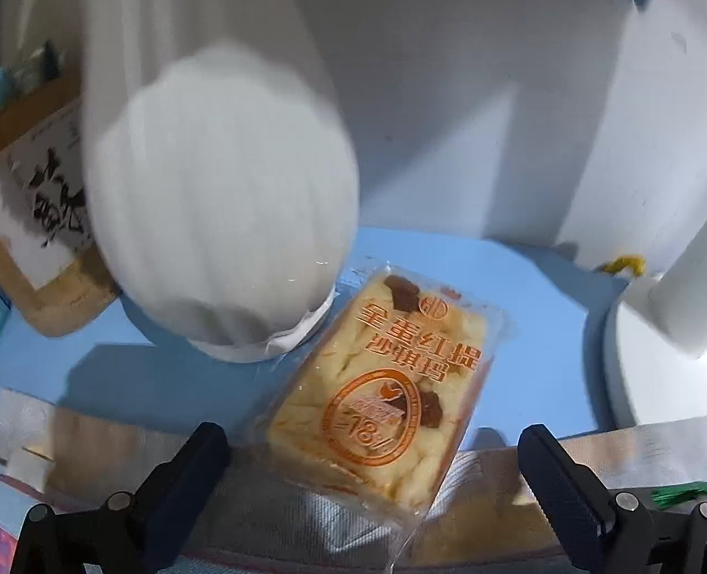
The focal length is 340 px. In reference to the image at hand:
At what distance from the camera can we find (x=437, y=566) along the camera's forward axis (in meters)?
0.072

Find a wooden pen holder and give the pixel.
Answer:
[18, 208]

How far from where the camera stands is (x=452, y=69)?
116 mm

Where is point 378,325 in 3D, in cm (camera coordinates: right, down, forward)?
(0.8, 1.2, 10.2)

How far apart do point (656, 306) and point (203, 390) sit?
0.731 feet

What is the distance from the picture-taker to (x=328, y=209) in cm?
8.5

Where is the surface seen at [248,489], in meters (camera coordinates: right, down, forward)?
(-0.035, 0.064, 0.092)

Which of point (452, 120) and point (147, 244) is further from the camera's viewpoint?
point (452, 120)

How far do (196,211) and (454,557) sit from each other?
0.374 feet

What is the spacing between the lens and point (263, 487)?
0.304 ft

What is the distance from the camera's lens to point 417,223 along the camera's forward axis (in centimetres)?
17.8

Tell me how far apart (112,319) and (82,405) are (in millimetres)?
48

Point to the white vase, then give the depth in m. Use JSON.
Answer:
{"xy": [216, 203], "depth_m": 0.067}

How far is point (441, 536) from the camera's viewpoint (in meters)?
0.080

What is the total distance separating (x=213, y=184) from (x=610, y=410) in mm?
168

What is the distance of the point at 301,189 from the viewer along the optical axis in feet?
0.248

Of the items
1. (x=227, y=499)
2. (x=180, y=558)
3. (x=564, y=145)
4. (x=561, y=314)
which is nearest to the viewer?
(x=180, y=558)

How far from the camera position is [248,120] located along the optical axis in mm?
61

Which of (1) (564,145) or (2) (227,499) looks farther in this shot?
(1) (564,145)
